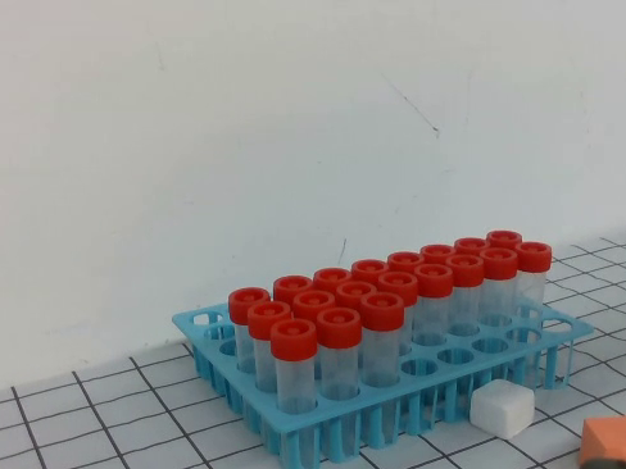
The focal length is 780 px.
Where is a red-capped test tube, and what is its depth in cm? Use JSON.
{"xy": [244, 297], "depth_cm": 55.3}
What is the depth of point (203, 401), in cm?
63.6
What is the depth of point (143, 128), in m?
0.653
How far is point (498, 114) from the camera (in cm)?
85.9
